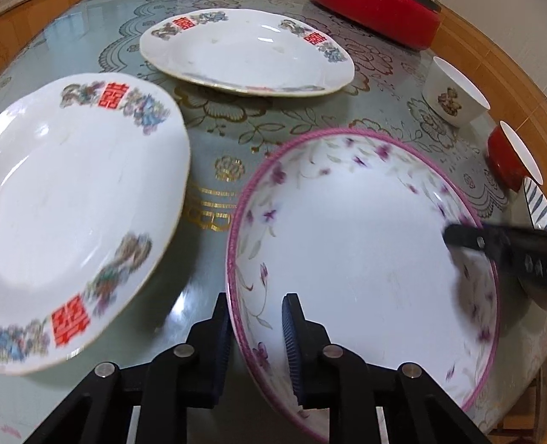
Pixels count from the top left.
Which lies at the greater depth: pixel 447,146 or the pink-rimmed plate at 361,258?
pixel 447,146

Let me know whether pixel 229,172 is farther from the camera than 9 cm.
yes

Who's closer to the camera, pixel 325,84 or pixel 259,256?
pixel 259,256

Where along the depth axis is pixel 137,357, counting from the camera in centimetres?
10.6 cm

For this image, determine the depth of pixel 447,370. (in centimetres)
12.3 cm

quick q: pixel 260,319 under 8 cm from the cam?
no

